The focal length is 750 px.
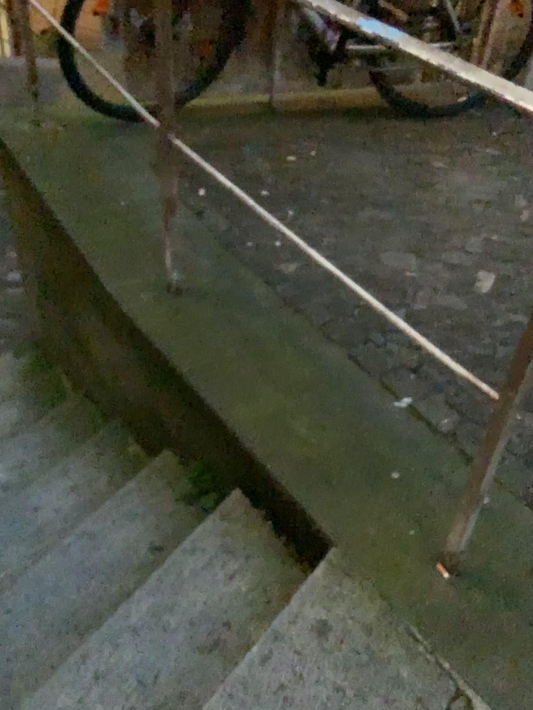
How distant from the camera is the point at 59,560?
1886 mm

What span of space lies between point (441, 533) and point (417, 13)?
1996 mm

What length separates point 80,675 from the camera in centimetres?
146

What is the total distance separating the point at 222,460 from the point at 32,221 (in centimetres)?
143

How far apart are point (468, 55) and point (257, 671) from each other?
2.45 meters

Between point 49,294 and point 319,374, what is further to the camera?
point 49,294

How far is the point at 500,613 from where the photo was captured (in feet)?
4.56

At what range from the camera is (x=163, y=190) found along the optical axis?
8.02 ft

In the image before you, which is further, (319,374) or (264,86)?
(264,86)

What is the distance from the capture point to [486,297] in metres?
2.15

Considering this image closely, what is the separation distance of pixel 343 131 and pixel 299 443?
5.40ft

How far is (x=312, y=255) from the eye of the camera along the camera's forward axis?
1.46m

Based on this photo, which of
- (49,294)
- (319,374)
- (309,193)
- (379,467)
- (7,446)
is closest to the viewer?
(379,467)

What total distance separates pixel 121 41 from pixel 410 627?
204cm

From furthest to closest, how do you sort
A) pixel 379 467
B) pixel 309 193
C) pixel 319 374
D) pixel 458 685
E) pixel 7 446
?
pixel 7 446 → pixel 309 193 → pixel 319 374 → pixel 379 467 → pixel 458 685

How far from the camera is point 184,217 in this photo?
2.29 m

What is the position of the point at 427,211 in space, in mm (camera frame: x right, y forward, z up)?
(541, 2501, 484)

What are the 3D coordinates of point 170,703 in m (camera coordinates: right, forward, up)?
(-0.18, 1.42, -0.67)

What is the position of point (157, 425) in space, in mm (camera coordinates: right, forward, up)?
(-336, 2292, -218)

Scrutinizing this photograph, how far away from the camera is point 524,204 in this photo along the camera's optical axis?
257cm

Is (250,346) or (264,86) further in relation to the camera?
(264,86)

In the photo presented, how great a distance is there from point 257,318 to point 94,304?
69 cm

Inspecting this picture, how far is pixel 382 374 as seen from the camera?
1889mm
